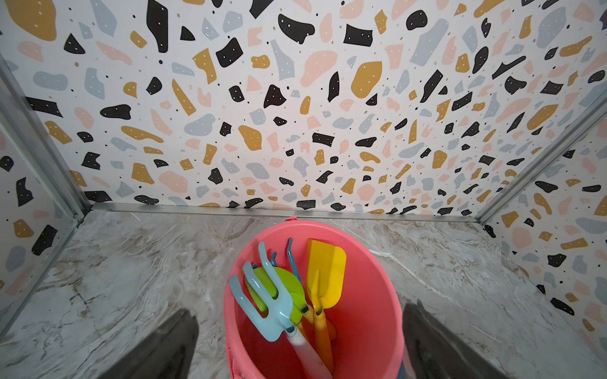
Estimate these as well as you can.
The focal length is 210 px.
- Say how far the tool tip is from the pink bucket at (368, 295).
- Close to 24.6cm.
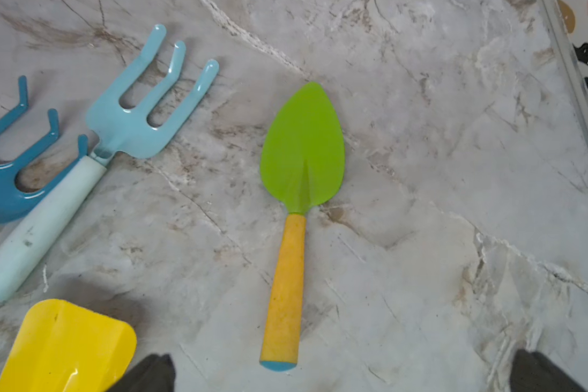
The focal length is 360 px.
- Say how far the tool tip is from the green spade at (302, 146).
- Close to 23.0cm.
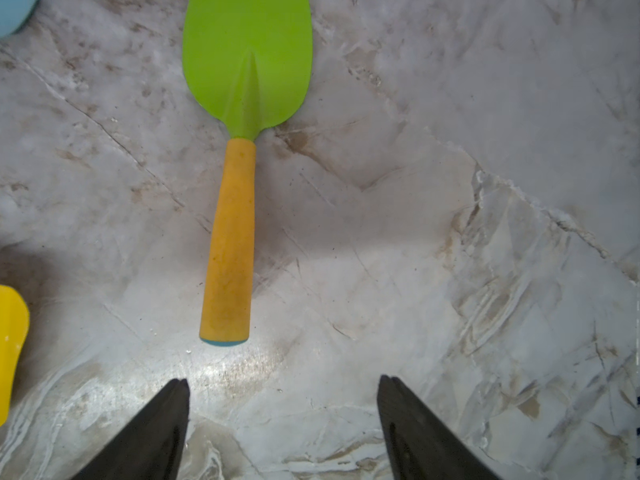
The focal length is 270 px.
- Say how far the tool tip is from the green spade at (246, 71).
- Close to 15.0cm.
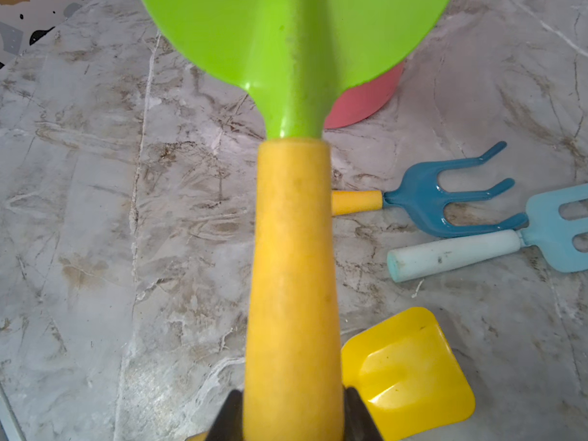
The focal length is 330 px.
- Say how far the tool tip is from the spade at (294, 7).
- Close to 10.1cm.
